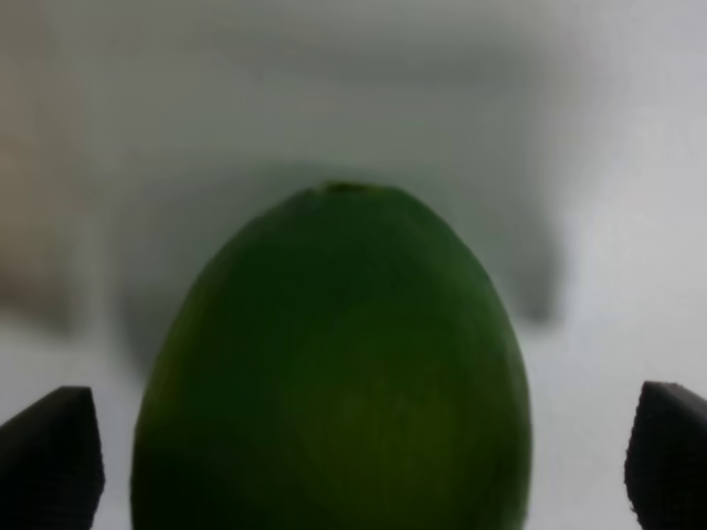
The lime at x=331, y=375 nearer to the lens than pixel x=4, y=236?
yes

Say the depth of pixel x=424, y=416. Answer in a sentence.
The depth is 99 mm.

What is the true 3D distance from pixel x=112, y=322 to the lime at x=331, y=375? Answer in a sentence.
It comes to 71 mm.

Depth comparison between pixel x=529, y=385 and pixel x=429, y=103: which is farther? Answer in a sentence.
That would be pixel x=529, y=385.

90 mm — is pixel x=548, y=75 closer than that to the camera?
no

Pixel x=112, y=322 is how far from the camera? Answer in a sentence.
I'd say 148 mm.

